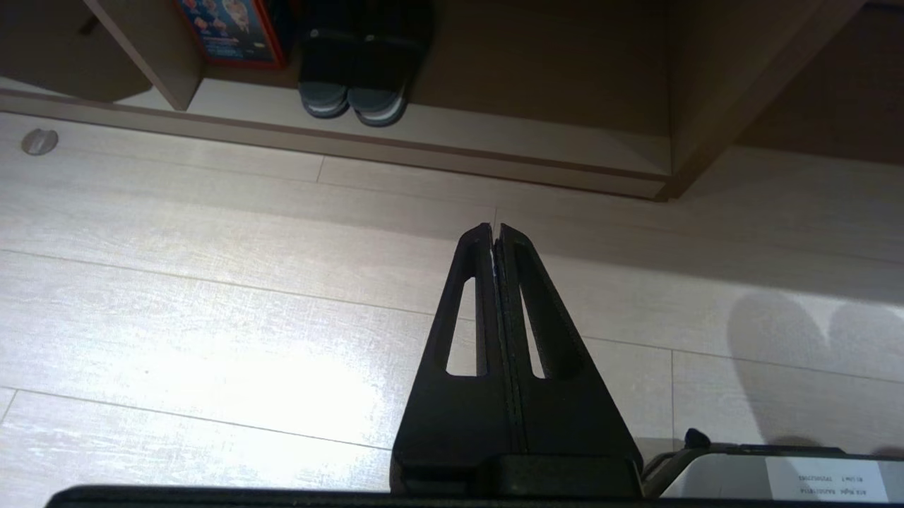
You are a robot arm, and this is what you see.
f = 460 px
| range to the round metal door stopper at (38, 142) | 80 cm |
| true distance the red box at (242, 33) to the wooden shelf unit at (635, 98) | 63 cm |
